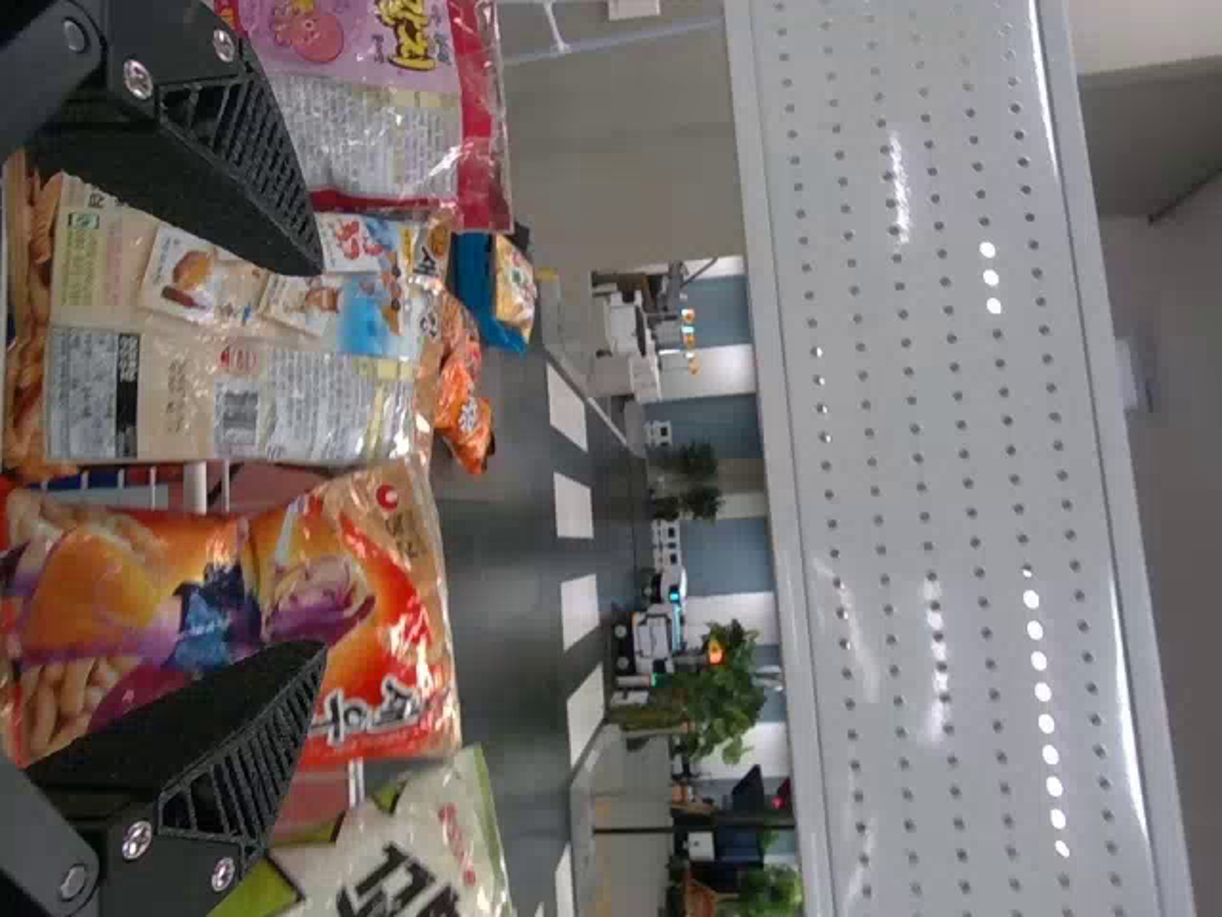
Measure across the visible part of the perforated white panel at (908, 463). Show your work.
True size ≈ 19.1 cm
Edge pixels: (766, 476), (1127, 443)
Size in pixels = √((1127 − 766)² + (476 − 443)²) = 363 px
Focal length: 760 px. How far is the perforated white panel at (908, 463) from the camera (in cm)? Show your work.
Distance from the camera = focal length × true size ÷ size in pixels = 760 × 19.1 ÷ 363 = 40.0 cm
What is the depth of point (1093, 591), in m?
0.39
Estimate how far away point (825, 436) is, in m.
0.41
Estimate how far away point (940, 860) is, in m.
0.38
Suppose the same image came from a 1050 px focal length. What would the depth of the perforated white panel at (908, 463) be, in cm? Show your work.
Distance from the camera = focal length × true size ÷ size in pixels = 1050 × 19.1 ÷ 363 = 55.2 cm
